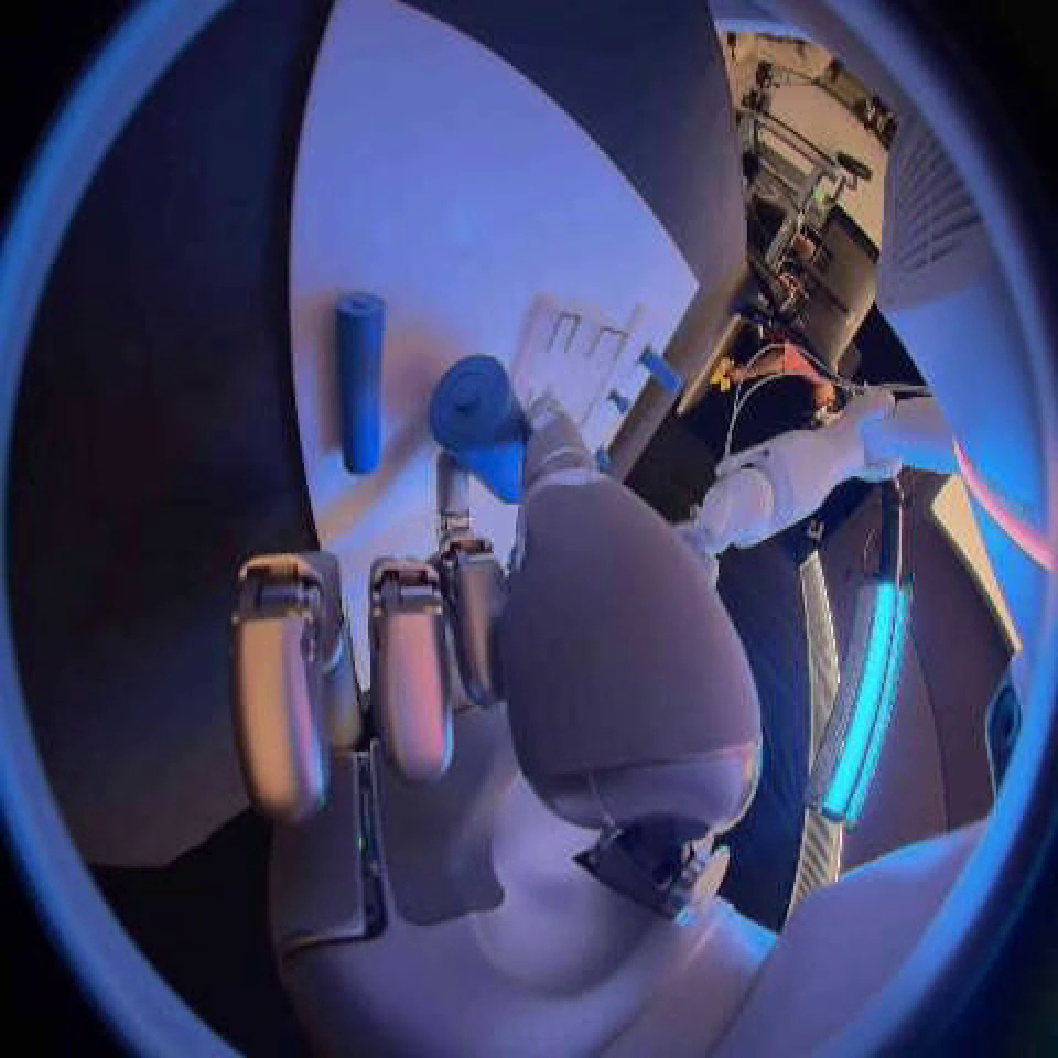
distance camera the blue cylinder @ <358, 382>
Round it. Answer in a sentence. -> I'd estimate 0.07 metres.
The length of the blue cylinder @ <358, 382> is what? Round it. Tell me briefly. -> Looks like 0.05 metres.
